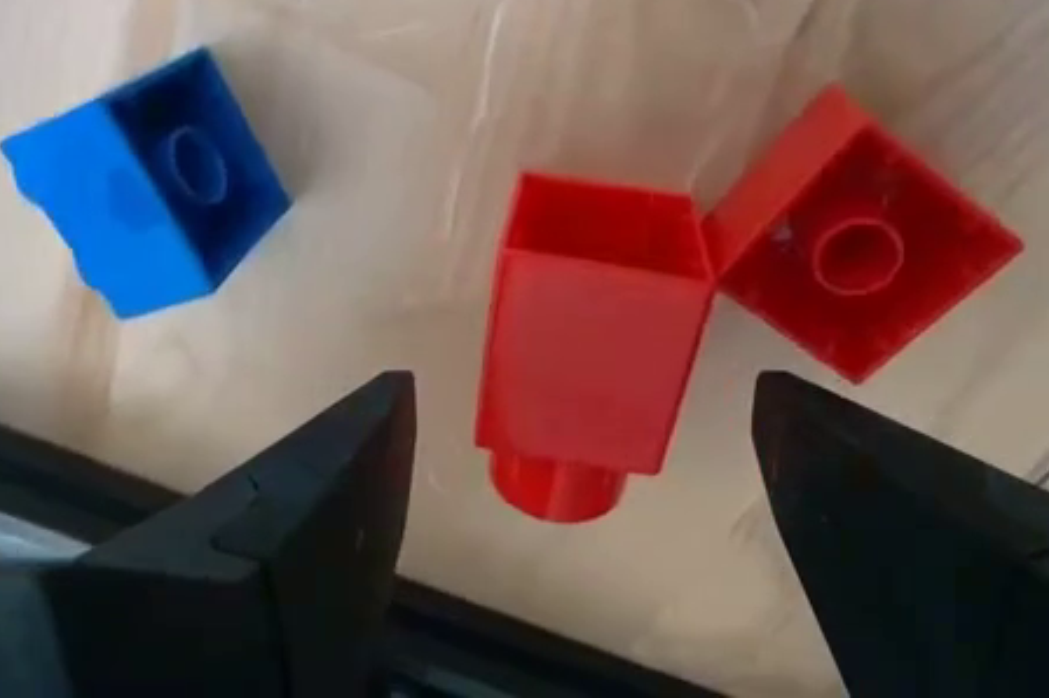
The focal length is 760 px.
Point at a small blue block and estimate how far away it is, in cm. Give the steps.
Location: (141, 169)
Endpoints: (101, 97), (209, 292)
Apparent size = √((209 - 101)² + (292 - 97)²) = 223 px
True size ≈ 3.2 cm
Depth = focal length × true size / apparent size = 760 × 3.2 / 223 = 10.9 cm
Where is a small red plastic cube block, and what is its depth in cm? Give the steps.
Location: (855, 244)
Endpoints: (781, 332), (924, 161)
Apparent size = √((924 - 781)² + (332 - 161)²) = 223 px
True size ≈ 3.2 cm
Depth = focal length × true size / apparent size = 760 × 3.2 / 223 = 10.9 cm
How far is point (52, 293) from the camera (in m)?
0.162
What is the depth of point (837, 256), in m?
0.114
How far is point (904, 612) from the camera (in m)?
0.071
